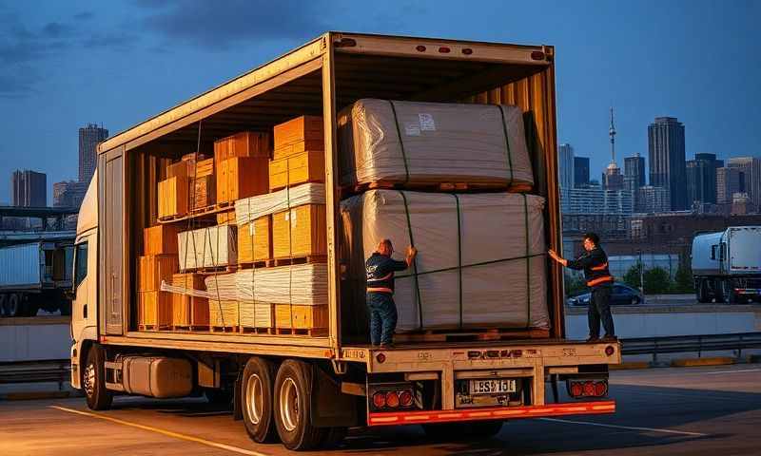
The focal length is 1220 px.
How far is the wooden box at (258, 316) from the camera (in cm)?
1346.1
